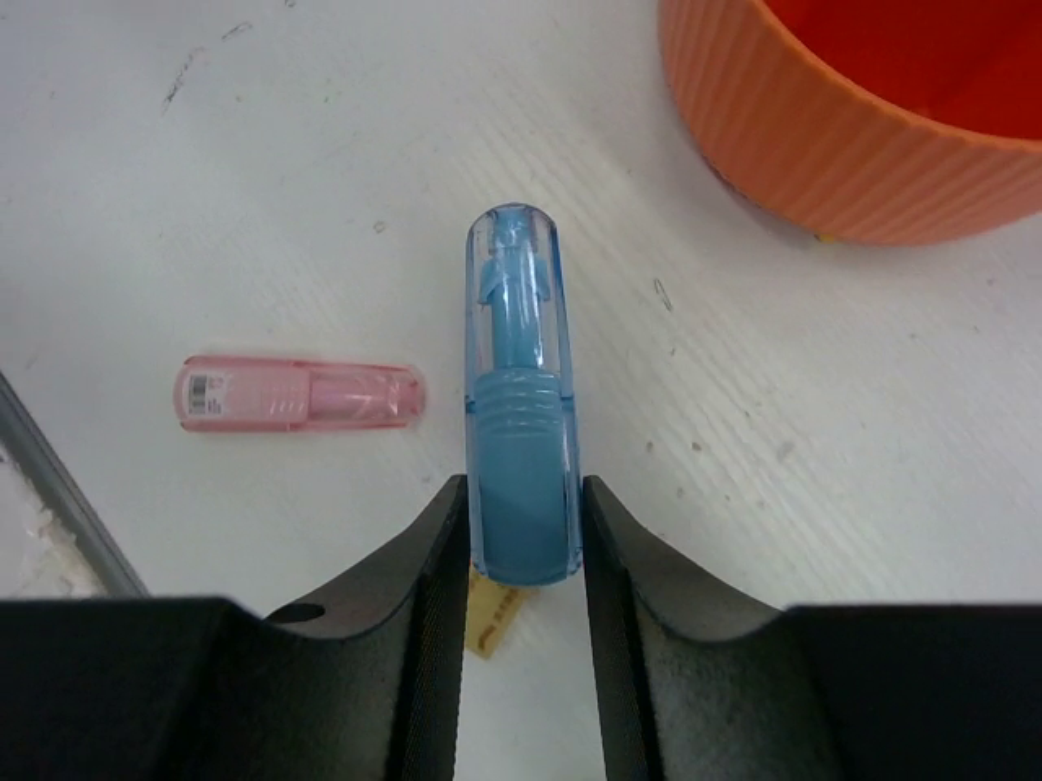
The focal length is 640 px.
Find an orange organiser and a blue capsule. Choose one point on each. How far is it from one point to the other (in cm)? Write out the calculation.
Orange organiser: pixel (847, 147), depth ≈ 14.1 cm
Blue capsule: pixel (521, 407), depth ≈ 13.5 cm
Difference across the image ≈ 9.2 cm
Depth difference = 14.1 - 13.5 = 0.6 cm
Total distance = sqrt(difference across the image^2 + depth difference^2) = sqrt(9.2^2 + 0.6^2) = 9.2 cm
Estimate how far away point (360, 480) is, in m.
0.223
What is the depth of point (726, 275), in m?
0.217
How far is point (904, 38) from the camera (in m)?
0.166
